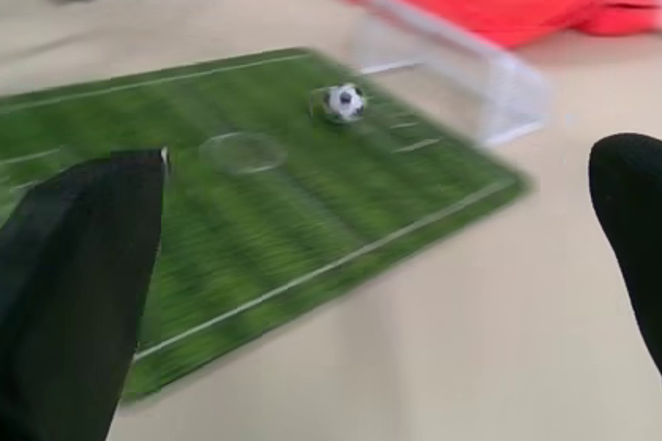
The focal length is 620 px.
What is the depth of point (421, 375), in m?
0.203
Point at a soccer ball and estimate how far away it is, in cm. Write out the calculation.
Pixel: (343, 103)
Edges: (323, 103), (365, 103)
Size in the image = 365 − 323 = 42 px
Physical size ≈ 2.5 cm
Distance = focal length × physical size ÷ size in the image = 620 × 2.5 ÷ 42 = 36.9 cm
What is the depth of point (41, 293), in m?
0.062
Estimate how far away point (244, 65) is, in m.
0.417
